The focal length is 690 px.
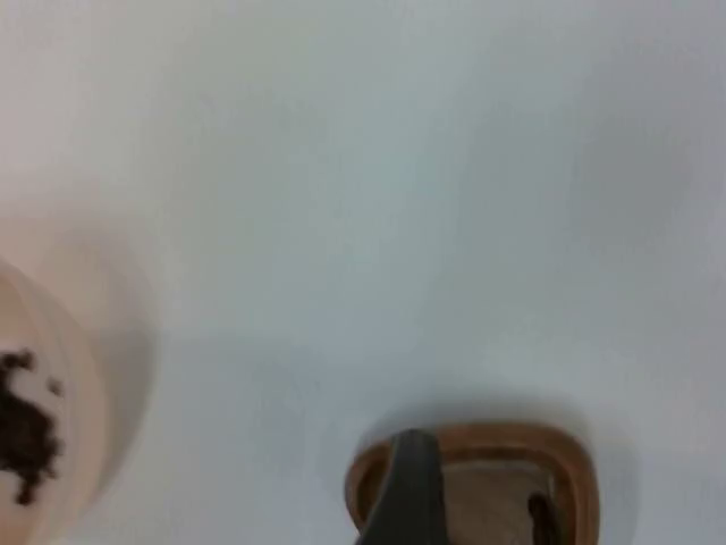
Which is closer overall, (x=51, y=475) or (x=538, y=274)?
(x=538, y=274)

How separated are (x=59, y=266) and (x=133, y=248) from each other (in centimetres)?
3.8

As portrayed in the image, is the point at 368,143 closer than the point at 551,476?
No

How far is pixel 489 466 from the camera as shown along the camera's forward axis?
0.257m

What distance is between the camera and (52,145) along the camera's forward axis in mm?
328

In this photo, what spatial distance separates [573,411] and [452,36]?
0.158 m

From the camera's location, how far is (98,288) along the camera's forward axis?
31.8cm

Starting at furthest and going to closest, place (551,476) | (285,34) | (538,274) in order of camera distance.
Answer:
(285,34) > (538,274) > (551,476)

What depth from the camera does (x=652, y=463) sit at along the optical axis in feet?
0.850

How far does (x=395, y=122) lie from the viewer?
0.289m

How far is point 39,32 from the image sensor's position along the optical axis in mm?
332

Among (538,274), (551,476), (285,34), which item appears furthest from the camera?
(285,34)

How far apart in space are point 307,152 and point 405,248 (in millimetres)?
60

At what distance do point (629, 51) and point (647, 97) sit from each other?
0.019 metres

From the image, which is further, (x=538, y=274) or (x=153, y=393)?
(x=153, y=393)

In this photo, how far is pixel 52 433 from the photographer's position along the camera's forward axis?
31.3 cm

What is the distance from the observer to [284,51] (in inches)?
11.90

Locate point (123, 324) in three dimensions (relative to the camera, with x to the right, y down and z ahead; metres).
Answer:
(-0.108, 0.014, 0.314)

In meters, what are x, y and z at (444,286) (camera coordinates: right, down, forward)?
(0.034, -0.002, 0.281)

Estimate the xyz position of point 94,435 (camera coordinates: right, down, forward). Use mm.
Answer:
(-119, 64, 310)

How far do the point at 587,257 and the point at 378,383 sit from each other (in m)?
0.097

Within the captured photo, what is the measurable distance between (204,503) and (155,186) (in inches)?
5.58

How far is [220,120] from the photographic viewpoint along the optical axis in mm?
308
